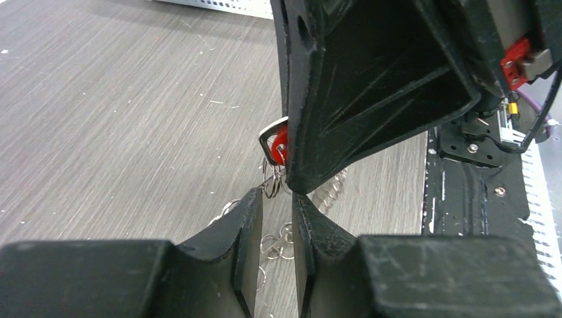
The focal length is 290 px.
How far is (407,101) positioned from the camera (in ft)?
0.344

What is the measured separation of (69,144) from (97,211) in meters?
0.100

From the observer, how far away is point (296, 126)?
100mm

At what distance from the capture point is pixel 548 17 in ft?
0.215

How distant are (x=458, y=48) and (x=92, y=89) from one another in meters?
0.423

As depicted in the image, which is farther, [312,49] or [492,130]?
[492,130]

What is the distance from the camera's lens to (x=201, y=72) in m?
0.398

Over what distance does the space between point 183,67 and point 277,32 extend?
0.341 m

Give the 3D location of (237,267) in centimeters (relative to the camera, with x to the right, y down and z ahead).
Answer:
(-1.0, 2.4, 6.4)

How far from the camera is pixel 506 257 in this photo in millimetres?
33

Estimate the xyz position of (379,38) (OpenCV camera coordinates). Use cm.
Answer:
(2.9, -3.6, 8.4)

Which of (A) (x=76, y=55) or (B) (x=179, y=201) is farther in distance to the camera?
(A) (x=76, y=55)

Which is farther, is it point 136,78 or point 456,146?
point 136,78

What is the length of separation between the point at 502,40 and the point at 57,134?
1.349 ft

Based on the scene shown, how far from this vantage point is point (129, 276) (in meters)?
0.031

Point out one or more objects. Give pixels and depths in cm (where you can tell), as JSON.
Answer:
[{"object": "keyring", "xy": [270, 186]}, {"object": "red key", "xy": [280, 142], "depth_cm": 11.7}]

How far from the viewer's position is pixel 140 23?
17.89 inches

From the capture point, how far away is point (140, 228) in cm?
27.6
